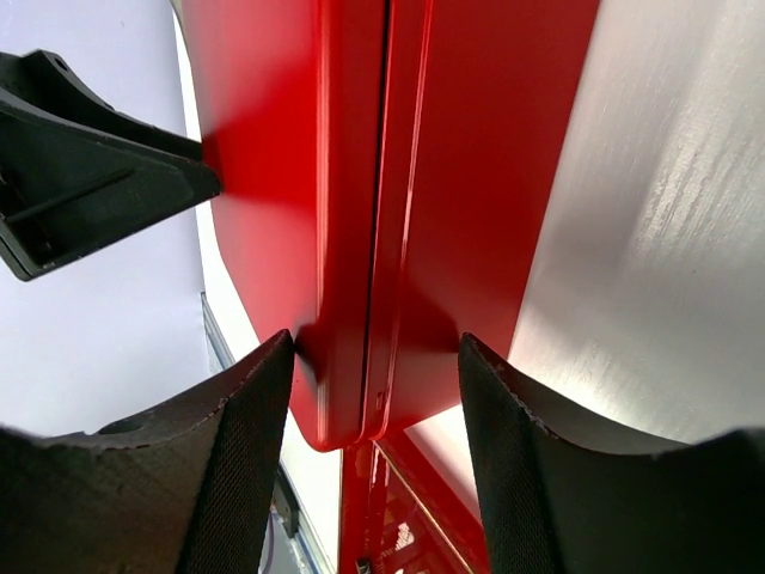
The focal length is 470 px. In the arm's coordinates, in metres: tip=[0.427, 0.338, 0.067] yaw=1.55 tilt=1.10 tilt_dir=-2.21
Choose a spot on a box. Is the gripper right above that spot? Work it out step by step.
Box: pixel (353, 300)
Spot straight below the gripper: (375, 342)
Offset right in the picture ~ 0.018 m, ignoring height (the point only appears left of the landing spot because of the viewpoint)
Offset up in the picture ~ 0.023 m
Picture right, in the arm's axes = (cos(yaw), sin(yaw)) = (cos(1.55), sin(1.55)) = (0.021, 1.000)
Picture up, in the arm's axes = (-sin(yaw), cos(yaw)) = (-1.000, 0.021)
Move = offset right * picture right + offset up * picture up = 0.018 * (0.021, 1.000) + 0.023 * (-1.000, 0.021) = (-0.023, 0.018) m
Goal = tip + move = (0.427, 0.338) + (-0.023, 0.018) = (0.404, 0.356) m
Length of the move = sqrt((-0.023)**2 + 0.018**2) = 0.029 m
Lined up (within 0.02 m)? 0.029 >= 0.02, so no
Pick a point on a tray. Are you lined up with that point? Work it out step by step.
Tray: pixel (395, 516)
Spot straight below the gripper: (375, 342)
Offset right in the picture ~ -0.068 m, ignoring height (the point only appears right of the landing spot because of the viewpoint)
Offset up in the picture ~ -0.157 m
Picture right, in the arm's axes = (cos(yaw), sin(yaw)) = (cos(1.55), sin(1.55)) = (0.021, 1.000)
Picture up, in the arm's axes = (-sin(yaw), cos(yaw)) = (-1.000, 0.021)
Move = offset right * picture right + offset up * picture up = -0.068 * (0.021, 1.000) + (-0.157) * (-1.000, 0.021) = (0.156, -0.071) m
Goal = tip + move = (0.427, 0.338) + (0.156, -0.071) = (0.583, 0.267) m
Length of the move = sqrt(0.156**2 + (-0.071)**2) = 0.171 m
Lined up (within 0.02 m)? 0.171 >= 0.02, so no
